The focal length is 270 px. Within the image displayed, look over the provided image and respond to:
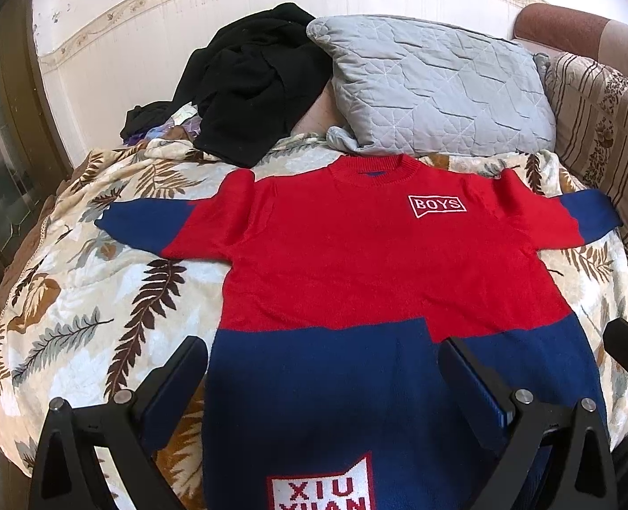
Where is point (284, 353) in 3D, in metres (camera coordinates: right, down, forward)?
(-0.026, 0.085, 0.225)

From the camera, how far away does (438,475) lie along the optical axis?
13.7 centimetres

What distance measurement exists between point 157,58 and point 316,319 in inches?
39.32

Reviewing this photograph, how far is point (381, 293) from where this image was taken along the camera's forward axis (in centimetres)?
26.6

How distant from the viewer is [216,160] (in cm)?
50.6

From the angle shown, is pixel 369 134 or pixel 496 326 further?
pixel 369 134

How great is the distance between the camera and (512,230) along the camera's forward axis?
31.3cm

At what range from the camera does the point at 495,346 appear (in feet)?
0.679

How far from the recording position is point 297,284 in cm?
27.6

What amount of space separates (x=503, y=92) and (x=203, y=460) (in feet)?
2.566

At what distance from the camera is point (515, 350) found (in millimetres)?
199

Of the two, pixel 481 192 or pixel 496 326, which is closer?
pixel 496 326

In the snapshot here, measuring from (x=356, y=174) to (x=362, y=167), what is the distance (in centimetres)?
2.4

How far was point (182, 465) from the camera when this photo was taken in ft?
0.499

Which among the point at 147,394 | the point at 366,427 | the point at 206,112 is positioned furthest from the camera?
the point at 206,112

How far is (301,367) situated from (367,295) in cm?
9.8

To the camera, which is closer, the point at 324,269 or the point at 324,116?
the point at 324,269

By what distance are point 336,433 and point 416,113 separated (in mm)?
485

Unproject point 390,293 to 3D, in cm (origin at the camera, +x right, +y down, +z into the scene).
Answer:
(7.8, 3.9, 26.5)

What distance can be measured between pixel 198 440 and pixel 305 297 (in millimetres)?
169

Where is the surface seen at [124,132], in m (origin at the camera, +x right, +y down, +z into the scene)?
(-0.654, -0.423, 0.697)

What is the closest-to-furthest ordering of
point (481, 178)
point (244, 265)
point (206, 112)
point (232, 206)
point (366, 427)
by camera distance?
point (366, 427)
point (244, 265)
point (232, 206)
point (481, 178)
point (206, 112)

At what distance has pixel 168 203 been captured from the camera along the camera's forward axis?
0.407 metres
